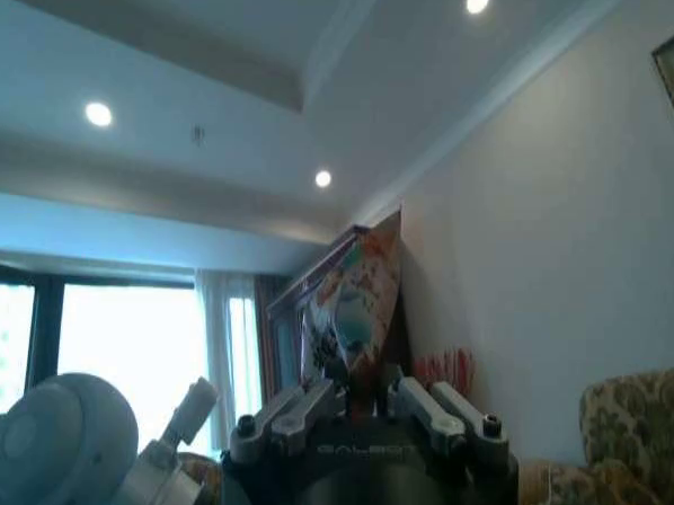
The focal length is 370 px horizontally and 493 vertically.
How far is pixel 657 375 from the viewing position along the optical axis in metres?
1.448

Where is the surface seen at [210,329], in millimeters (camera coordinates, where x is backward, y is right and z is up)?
(-4077, -1412, -644)

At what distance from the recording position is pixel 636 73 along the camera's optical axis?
1.790 m

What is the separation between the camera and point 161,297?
404.0 centimetres

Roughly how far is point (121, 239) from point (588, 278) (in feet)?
10.715

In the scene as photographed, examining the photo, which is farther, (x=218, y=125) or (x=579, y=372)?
(x=218, y=125)

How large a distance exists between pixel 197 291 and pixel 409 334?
98.50 inches

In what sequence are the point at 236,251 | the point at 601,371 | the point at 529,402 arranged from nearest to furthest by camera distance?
the point at 601,371 < the point at 529,402 < the point at 236,251

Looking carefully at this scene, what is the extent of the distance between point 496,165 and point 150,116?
222.6cm

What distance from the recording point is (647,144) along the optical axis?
5.693 ft

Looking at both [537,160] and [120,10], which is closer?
[120,10]

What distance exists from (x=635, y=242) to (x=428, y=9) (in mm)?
1363

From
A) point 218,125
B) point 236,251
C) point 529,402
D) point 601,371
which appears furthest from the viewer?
point 236,251

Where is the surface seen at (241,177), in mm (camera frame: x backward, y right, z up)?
(-2993, -776, 459)

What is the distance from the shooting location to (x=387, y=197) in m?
3.272

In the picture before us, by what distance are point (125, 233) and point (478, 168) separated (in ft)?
8.811

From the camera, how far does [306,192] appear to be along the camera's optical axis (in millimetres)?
3330

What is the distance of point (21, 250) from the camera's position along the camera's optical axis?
2899 millimetres

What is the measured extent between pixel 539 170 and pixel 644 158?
1.616 feet

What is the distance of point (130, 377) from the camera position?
366.3 centimetres

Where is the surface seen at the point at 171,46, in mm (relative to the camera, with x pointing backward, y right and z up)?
(-2008, -907, 847)

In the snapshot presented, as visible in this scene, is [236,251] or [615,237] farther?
[236,251]

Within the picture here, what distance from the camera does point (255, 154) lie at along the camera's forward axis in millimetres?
2780
